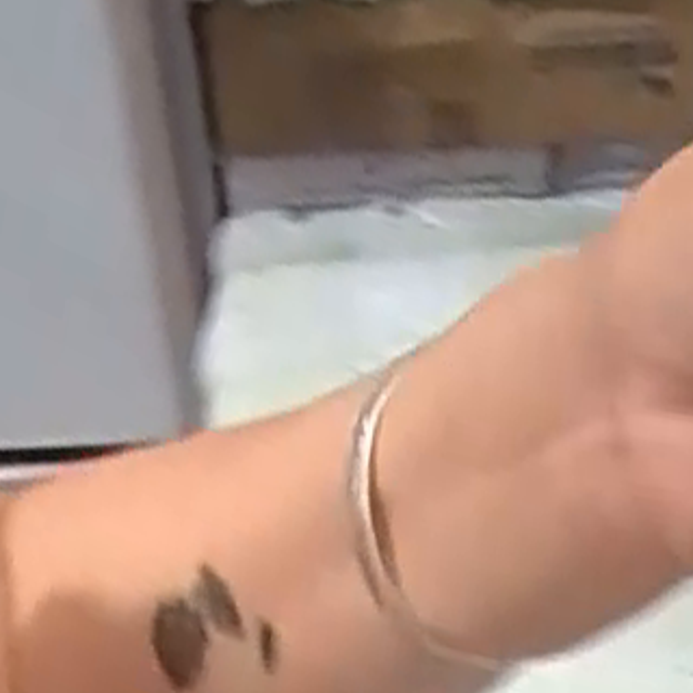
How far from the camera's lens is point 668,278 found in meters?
0.223

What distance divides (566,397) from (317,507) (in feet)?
0.205

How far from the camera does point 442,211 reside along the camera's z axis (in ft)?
2.202

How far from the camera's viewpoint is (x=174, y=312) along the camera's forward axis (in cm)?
153.4

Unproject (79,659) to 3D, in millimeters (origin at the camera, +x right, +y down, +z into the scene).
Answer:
(-53, 61, 327)

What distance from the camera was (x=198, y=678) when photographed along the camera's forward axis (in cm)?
31.0

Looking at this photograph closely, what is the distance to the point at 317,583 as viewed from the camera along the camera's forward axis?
287 millimetres

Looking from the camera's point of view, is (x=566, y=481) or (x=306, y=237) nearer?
(x=566, y=481)

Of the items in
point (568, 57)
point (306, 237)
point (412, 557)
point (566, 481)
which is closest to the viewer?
point (566, 481)

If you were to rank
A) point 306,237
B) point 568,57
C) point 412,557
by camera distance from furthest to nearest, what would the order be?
point 568,57, point 306,237, point 412,557

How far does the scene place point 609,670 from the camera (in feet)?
1.512

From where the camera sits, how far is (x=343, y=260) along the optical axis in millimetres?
636

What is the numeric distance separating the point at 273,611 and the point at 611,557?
0.073m

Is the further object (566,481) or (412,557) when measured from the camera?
(412,557)

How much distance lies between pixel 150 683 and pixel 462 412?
97 millimetres

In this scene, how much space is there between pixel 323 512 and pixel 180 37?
1357 millimetres

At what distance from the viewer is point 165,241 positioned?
5.103 feet

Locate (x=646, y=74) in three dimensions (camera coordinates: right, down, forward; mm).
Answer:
(296, -267, 1662)

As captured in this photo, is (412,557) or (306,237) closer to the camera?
(412,557)

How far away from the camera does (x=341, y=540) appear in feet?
0.931

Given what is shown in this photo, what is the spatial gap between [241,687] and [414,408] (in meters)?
0.071

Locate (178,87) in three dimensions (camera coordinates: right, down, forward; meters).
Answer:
(-0.158, -0.244, 1.598)

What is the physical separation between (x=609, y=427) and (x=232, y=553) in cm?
9.1
